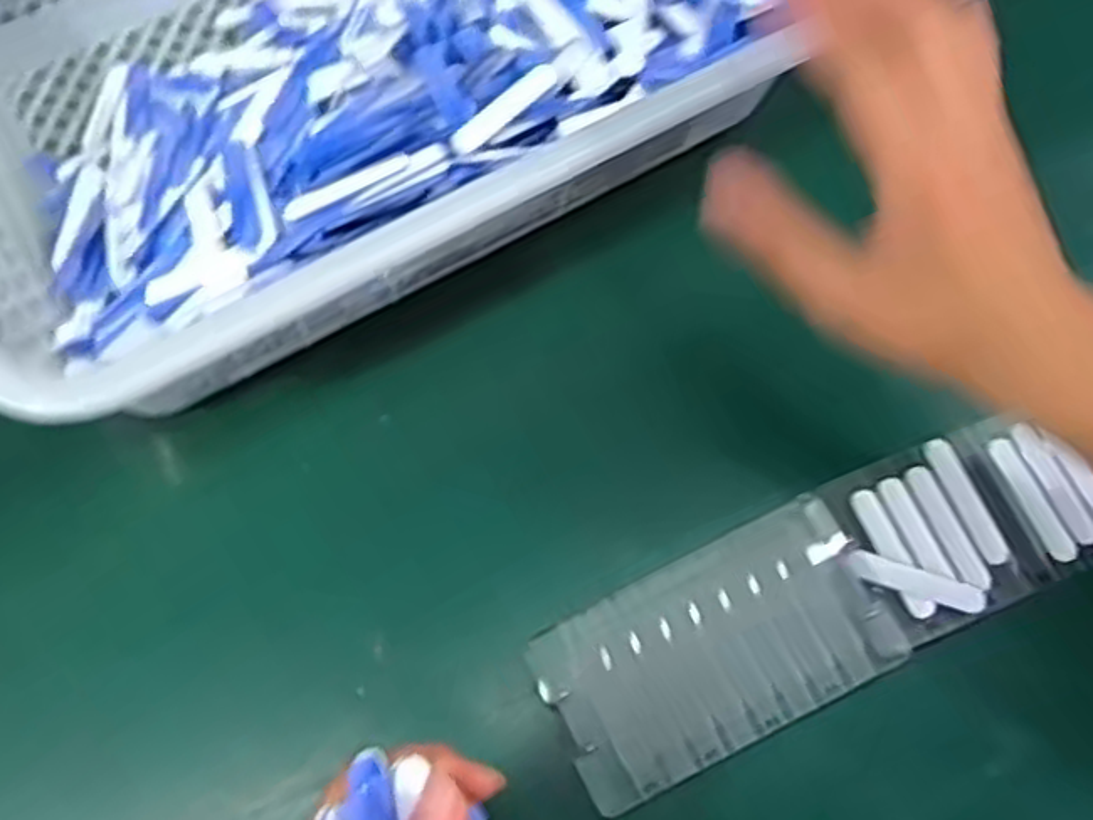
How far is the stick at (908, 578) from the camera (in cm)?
38.7
